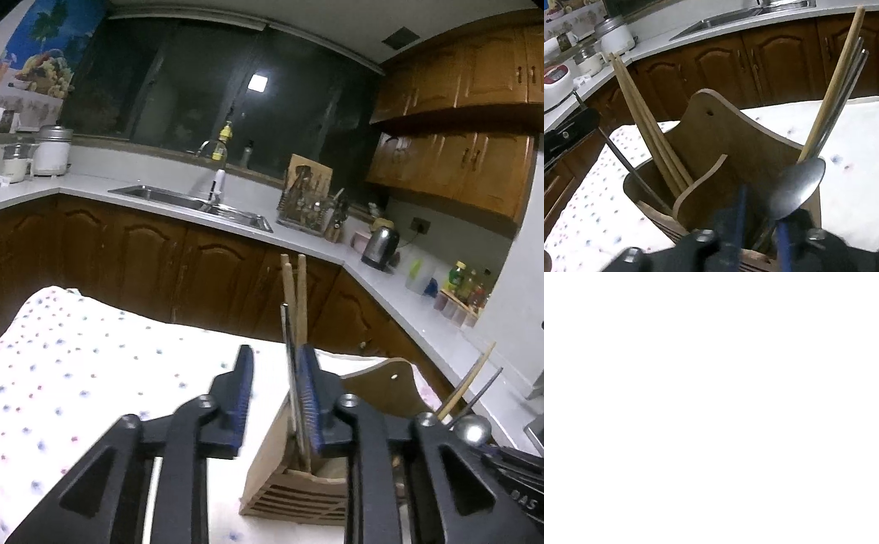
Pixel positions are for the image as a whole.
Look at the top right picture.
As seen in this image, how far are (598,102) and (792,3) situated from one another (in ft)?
3.876

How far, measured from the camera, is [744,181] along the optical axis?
0.187 metres

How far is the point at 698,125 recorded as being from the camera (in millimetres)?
185

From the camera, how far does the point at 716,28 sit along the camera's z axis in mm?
1102

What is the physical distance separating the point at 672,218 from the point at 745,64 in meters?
1.077

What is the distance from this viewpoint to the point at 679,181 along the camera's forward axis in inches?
8.58

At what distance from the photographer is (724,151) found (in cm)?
18.2

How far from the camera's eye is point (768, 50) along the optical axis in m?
1.061

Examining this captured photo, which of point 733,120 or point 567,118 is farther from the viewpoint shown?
point 567,118

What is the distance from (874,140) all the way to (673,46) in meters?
1.130

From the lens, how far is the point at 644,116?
0.217 m

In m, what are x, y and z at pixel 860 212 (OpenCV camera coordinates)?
(0.162, 0.088, 0.221)

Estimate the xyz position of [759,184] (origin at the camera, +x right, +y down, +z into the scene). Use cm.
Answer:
(3.6, 3.7, 17.8)

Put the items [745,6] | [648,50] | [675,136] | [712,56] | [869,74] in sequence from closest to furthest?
[675,136] < [869,74] < [712,56] < [648,50] < [745,6]

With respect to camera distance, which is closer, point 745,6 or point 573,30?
point 745,6

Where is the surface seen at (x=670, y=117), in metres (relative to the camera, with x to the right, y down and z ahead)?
(-0.267, -0.120, 1.558)

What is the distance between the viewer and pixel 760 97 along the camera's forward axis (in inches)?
48.84

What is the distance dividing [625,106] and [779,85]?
872 mm

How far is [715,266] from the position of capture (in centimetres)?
7.3

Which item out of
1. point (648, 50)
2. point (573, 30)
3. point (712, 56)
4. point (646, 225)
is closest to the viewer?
point (646, 225)

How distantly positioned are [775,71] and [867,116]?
2.782 ft

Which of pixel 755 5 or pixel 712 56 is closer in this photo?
pixel 712 56

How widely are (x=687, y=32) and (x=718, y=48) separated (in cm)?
31.2
